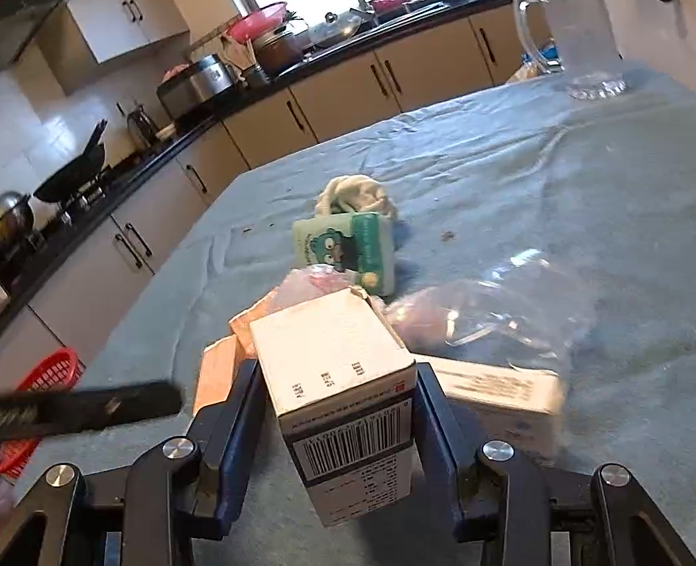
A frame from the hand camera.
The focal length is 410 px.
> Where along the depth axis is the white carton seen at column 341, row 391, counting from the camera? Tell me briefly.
About 9.4 centimetres from the camera.
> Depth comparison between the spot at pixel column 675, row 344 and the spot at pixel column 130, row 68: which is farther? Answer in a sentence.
My answer is the spot at pixel column 130, row 68.
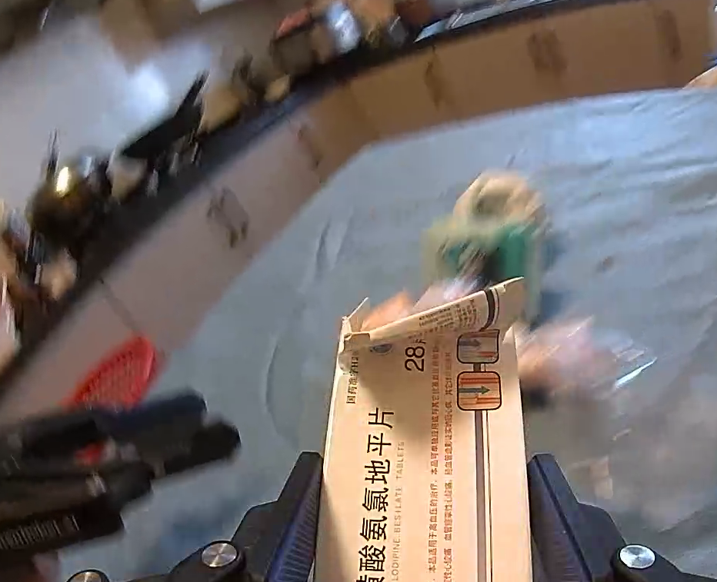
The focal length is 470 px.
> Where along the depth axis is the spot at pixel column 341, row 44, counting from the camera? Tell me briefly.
About 158.4 centimetres from the camera.
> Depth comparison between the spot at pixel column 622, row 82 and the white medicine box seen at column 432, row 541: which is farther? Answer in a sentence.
My answer is the spot at pixel column 622, row 82.
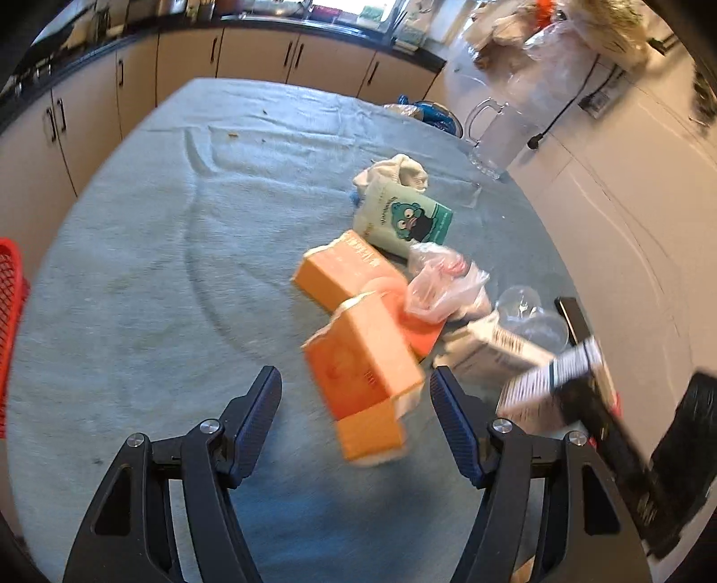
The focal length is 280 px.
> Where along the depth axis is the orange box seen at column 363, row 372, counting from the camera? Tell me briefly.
About 13.9 centimetres from the camera.
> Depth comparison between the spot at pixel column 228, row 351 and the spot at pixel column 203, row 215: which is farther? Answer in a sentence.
My answer is the spot at pixel column 203, row 215.
